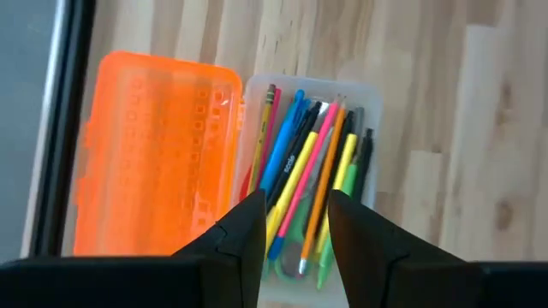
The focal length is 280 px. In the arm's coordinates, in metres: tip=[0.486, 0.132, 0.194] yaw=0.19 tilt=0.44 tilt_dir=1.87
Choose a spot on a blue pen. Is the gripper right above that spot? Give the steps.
Blue pen: pixel (289, 124)
Going straight down, the gripper lands at: (296, 190)
Error right in the image ≈ -0.006 m
Error up in the image ≈ 0.066 m
Image right, in the arm's axes = (cos(yaw), sin(yaw)) = (cos(0.19), sin(0.19)) = (0.982, 0.189)
Image up, in the arm's axes = (-sin(yaw), cos(yaw)) = (-0.189, 0.982)
Move = error right × image right + error up × image up = -0.006 × (0.982, 0.189) + 0.066 × (-0.189, 0.982) = (-0.018, 0.064) m
Goal = tip + move = (0.486, 0.132) + (-0.018, 0.064) = (0.468, 0.196) m
Length of the move = √((-0.018)² + 0.064²) = 0.066 m
Lined up (within 0.02 m)? 0.066 ≥ 0.02, so no
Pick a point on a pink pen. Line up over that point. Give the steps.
Pink pen: pixel (331, 112)
Going straight down, the gripper lands at: (296, 190)
Error right in the image ≈ 0.036 m
Error up in the image ≈ 0.079 m
Image right, in the arm's axes = (cos(yaw), sin(yaw)) = (cos(0.19), sin(0.19)) = (0.982, 0.189)
Image up, in the arm's axes = (-sin(yaw), cos(yaw)) = (-0.189, 0.982)
Move = error right × image right + error up × image up = 0.036 × (0.982, 0.189) + 0.079 × (-0.189, 0.982) = (0.020, 0.084) m
Goal = tip + move = (0.486, 0.132) + (0.020, 0.084) = (0.506, 0.216) m
Length of the move = √(0.020² + 0.084²) = 0.086 m
Lined up already (within 0.02 m)? 0.086 ≥ 0.02, so no
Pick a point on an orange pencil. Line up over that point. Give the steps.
Orange pencil: pixel (330, 156)
Going straight down, the gripper lands at: (296, 190)
Error right in the image ≈ 0.034 m
Error up in the image ≈ 0.034 m
Image right, in the arm's axes = (cos(yaw), sin(yaw)) = (cos(0.19), sin(0.19)) = (0.982, 0.189)
Image up, in the arm's axes = (-sin(yaw), cos(yaw)) = (-0.189, 0.982)
Move = error right × image right + error up × image up = 0.034 × (0.982, 0.189) + 0.034 × (-0.189, 0.982) = (0.027, 0.040) m
Goal = tip + move = (0.486, 0.132) + (0.027, 0.040) = (0.513, 0.172) m
Length of the move = √(0.027² + 0.040²) = 0.048 m
Lined up already (within 0.02 m)? 0.048 ≥ 0.02, so no
